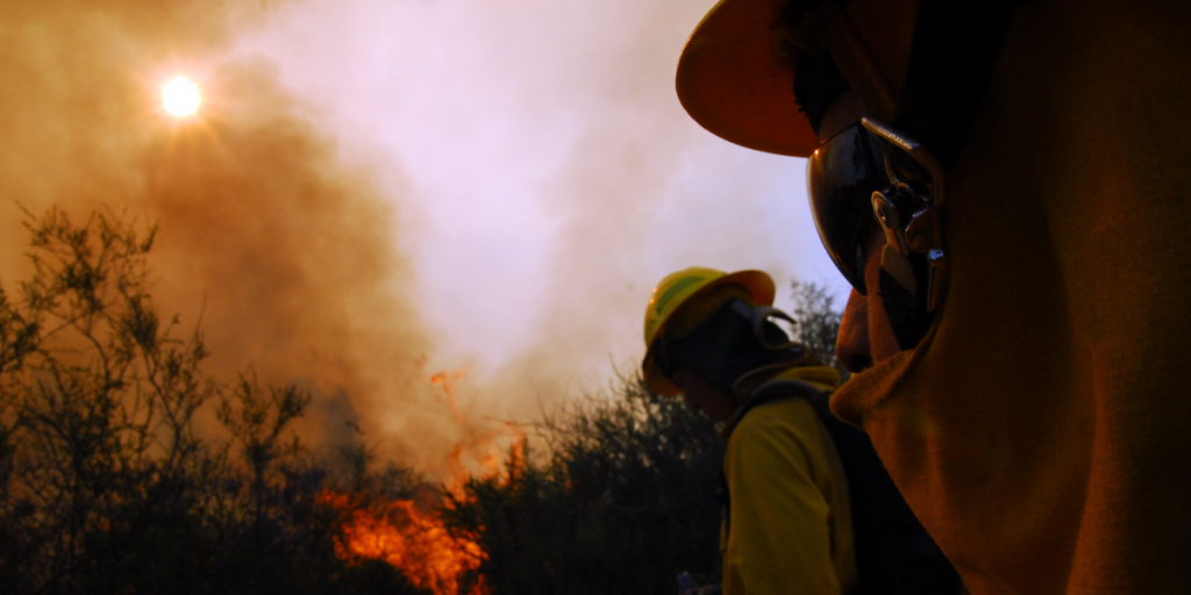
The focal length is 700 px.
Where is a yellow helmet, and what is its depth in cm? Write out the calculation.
Location: (682, 296)
Edges: (641, 364), (758, 270)
Span in the image = sqrt((758 - 641)^2 + (364 - 270)^2) = 150 px
Actual span: about 26.0 cm
Distance from the camera = focal length * actual span / span in the image = 700 * 26.0 / 150 = 121.3 cm
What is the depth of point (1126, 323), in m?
0.219
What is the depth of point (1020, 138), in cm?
26.0
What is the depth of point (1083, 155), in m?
0.238
